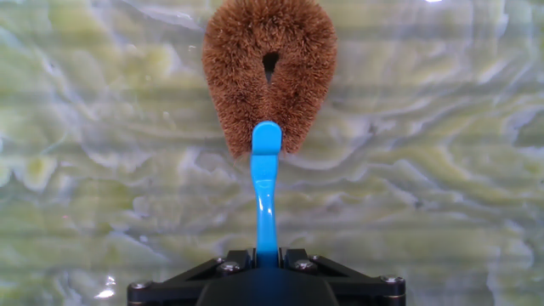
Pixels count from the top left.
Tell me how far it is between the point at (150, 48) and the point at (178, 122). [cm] Around 5.4 cm.
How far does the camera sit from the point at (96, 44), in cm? Around 25.2 cm.
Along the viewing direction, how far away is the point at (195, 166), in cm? Around 29.6 cm.
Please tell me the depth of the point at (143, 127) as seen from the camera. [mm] Around 280 mm.
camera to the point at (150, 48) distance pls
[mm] Around 254 mm.
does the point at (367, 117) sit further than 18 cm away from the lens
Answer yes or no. Yes.
